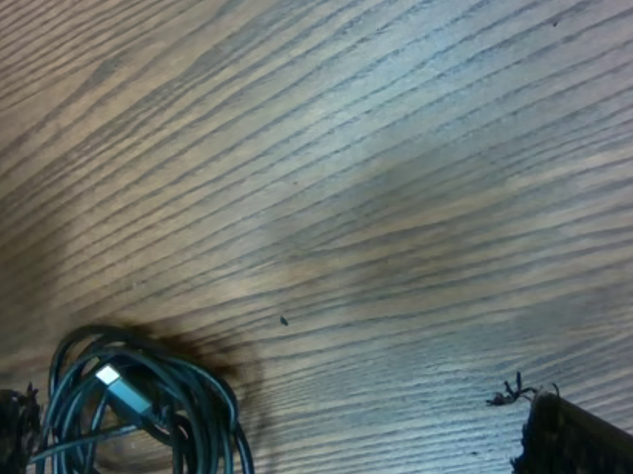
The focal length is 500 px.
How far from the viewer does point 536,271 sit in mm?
211

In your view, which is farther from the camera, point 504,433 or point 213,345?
point 213,345

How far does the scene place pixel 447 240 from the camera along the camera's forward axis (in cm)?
21.6

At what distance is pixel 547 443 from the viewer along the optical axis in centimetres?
9.1

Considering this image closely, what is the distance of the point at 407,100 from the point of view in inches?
8.31

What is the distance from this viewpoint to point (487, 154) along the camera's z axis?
0.683ft

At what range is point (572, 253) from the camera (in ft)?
0.680

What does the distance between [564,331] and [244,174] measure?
152mm

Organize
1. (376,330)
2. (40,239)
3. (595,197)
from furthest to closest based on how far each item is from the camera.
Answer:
(40,239) → (376,330) → (595,197)

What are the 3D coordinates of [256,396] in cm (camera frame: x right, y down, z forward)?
(-2.9, 7.7, 24.2)

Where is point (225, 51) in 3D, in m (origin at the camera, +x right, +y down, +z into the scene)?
(-0.041, -0.084, 0.222)

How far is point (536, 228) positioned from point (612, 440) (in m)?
0.144

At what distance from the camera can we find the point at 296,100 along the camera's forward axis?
219 millimetres

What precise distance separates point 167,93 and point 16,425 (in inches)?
6.97

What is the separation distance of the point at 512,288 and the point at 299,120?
0.378 ft

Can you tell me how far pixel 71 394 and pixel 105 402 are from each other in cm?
1.6

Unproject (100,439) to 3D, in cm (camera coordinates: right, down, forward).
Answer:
(-10.6, 10.0, 23.8)

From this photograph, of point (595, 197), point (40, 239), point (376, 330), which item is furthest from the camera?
point (40, 239)

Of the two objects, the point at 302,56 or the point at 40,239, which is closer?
the point at 302,56

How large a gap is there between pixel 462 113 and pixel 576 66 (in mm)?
45

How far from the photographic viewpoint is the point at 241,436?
23.9 cm

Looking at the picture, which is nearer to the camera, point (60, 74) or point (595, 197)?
point (595, 197)

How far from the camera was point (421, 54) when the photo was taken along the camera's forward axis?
207mm
